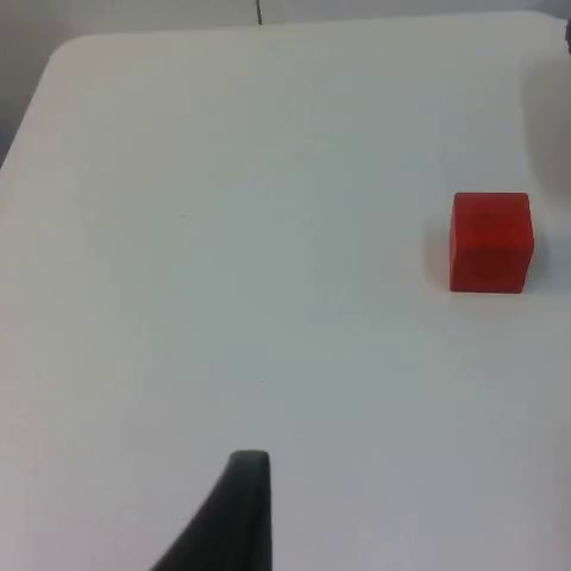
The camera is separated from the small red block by 18.7 in.
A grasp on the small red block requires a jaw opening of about 2.0 in.
